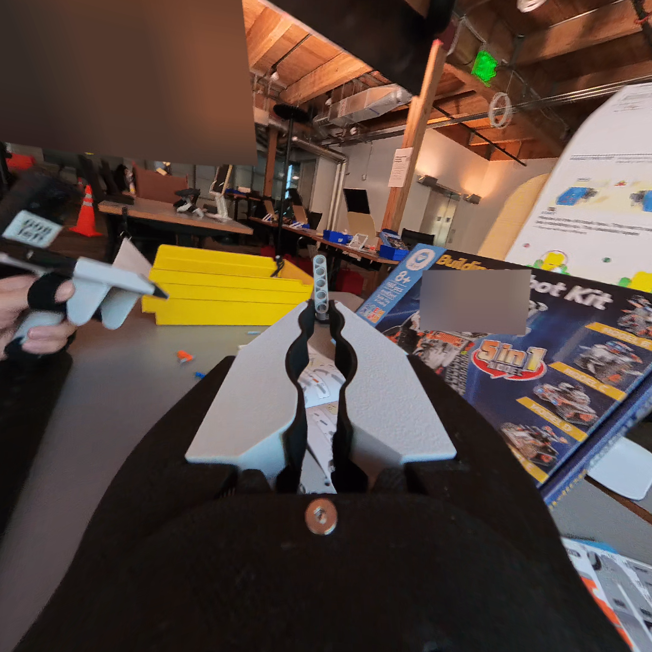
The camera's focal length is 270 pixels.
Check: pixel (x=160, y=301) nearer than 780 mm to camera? Yes
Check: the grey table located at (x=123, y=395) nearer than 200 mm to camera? No
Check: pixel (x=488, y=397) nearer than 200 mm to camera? No
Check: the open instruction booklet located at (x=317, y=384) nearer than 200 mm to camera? No
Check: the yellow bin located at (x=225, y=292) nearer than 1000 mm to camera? Yes
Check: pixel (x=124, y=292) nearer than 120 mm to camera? No
